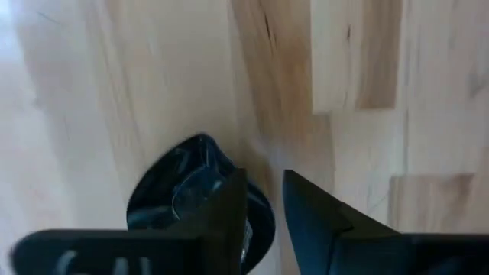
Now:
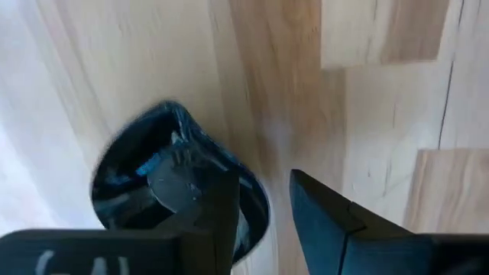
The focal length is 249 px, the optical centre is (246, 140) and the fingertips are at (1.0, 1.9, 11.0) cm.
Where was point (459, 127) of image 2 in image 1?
[419, 159]
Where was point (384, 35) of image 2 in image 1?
[357, 91]
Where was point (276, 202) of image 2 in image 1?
[279, 220]
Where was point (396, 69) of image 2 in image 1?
[367, 115]
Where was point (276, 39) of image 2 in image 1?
[280, 90]
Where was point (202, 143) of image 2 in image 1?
[223, 166]
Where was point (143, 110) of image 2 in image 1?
[176, 143]
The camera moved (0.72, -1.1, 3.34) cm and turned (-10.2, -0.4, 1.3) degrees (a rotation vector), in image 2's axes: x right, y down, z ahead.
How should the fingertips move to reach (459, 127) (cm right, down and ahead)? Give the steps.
Same point in image 1: (419, 159)
Lens distortion: small
Corrected for the turn = (419, 159) rotated by (10.2, 0.4, -1.3) degrees = (422, 111)
Disparity in x = 422 − 459 = -37 px
Pixels from centre = 422 − 246 = 176 px
Depth = (focal length × move right − pixels from centre × move ahead) / disparity = (249 × 0.72 − 176 × 3.34) / (-37) = (179.28 − 587.84) / (-37) = -408.56 / (-37) = 11.0 cm
Right of the camera ≈ 9.6 cm
Down from the camera ≈ -0.6 cm
From the fingertips = (right, down, depth) − fingertips = (9.6, -0.6, 11.0) − (1.0, 1.9, 11.0) = (8.6, -2.5, 0.0) cm
Is that point where the fingertips would close? no
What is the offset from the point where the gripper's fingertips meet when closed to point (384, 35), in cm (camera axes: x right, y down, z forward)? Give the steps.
Same point in image 1: (357, 91)
Lens distortion: small
Corrected for the turn = (357, 91) rotated by (10.2, 0.4, -1.3) degrees = (363, 40)
Disparity in x = 363 − 384 = -21 px
Pixels from centre = 363 − 246 = 117 px
Depth = (focal length × move right − pixels from centre × move ahead) / disparity = (249 × 0.72 − 117 × 3.34) / (-21) = (179.28 − 390.78) / (-21) = -211.5 / (-21) = 10.1 cm
Right of the camera = (x − centre x) × depth / focal length = (384 − 246) × 10.1 / 249 = 5.6 cm
Down from the camera = (y − centre y) × depth / focal length = (35 − 140) × 10.1 / 249 = -4.3 cm
From the fingertips = (right, down, depth) − fingertips = (5.6, -4.3, 10.1) − (1.0, 1.9, 11.0) = (4.6, -6.2, -0.9) cm
Is that point where the fingertips would close? no
